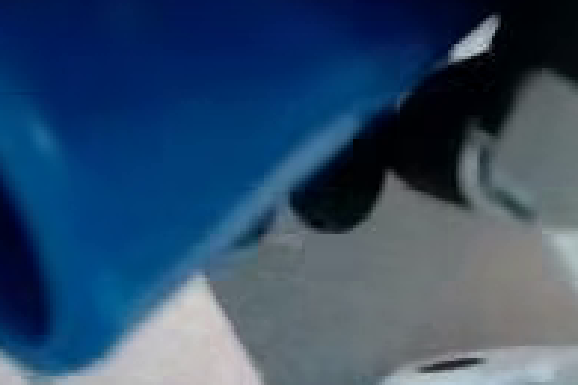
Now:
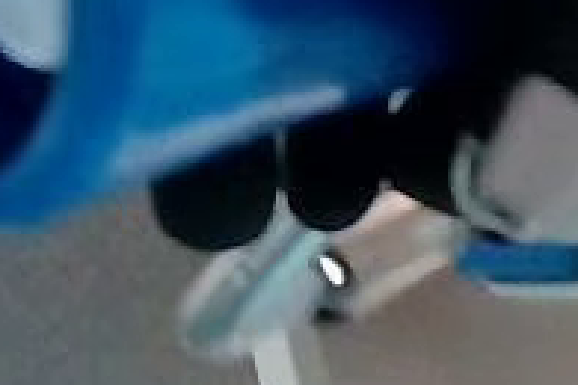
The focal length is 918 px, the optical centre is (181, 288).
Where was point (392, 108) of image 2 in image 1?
on the gripper
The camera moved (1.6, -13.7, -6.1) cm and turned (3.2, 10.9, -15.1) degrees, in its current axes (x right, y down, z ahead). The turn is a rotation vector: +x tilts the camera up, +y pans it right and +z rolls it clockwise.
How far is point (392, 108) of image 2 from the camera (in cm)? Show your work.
In image 1: it moves with the camera, so can't triangulate
Estimated depth ≈ 11.8 cm
